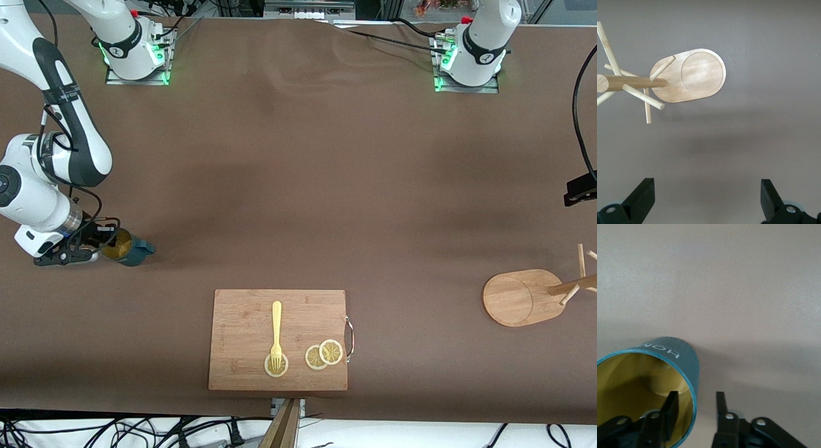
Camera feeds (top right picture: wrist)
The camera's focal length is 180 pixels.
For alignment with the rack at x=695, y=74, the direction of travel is left.
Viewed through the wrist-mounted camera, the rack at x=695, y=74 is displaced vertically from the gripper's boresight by 143 mm up.
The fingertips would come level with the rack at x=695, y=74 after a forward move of 359 mm.
